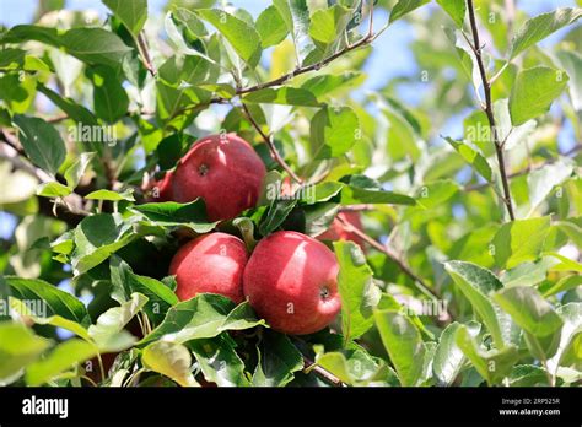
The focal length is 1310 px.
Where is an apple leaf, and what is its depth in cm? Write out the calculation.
Pixel: (203, 319)
Endpoints: (138, 342), (252, 311)
Size in the image = √((252 - 138)² + (342 - 311)²) = 118 px
True size ≈ 8.4 cm
Depth = focal length · true size / size in the image = 1310 · 8.4 / 118 = 93.3 cm
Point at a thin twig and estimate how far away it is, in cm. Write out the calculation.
Pixel: (392, 258)
Endpoints: (337, 216), (441, 298)
Size in the image = √((441 - 337)² + (298 - 216)²) = 132 px
True size ≈ 12.4 cm
Depth = focal length · true size / size in the image = 1310 · 12.4 / 132 = 123.1 cm
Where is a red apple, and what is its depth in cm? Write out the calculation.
Pixel: (217, 176)
Endpoints: (160, 185), (264, 168)
Size in the image = √((264 - 160)² + (185 - 168)²) = 105 px
True size ≈ 8.5 cm
Depth = focal length · true size / size in the image = 1310 · 8.5 / 105 = 106.0 cm
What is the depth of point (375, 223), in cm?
145.1
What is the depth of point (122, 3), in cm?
110.0
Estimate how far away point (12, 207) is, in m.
1.304
